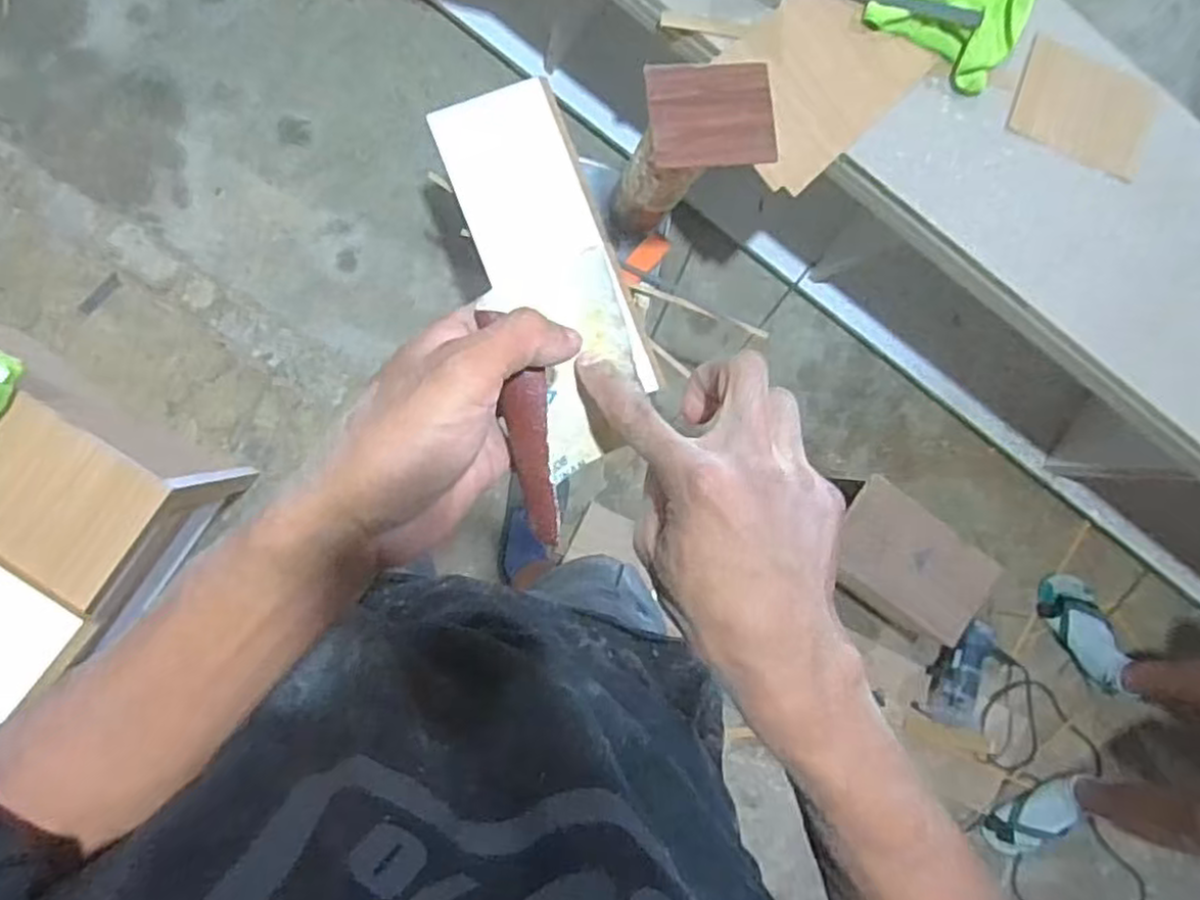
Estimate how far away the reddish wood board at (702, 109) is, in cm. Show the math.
Opposite edges: (647, 116), (774, 116)
True span: about 13.5 cm
Span in the image = 774 - 647 = 127 px
Focal length: about 750 px
Distance from the camera = focal length * true span / span in the image = 750 * 13.5 / 127 = 79.7 cm
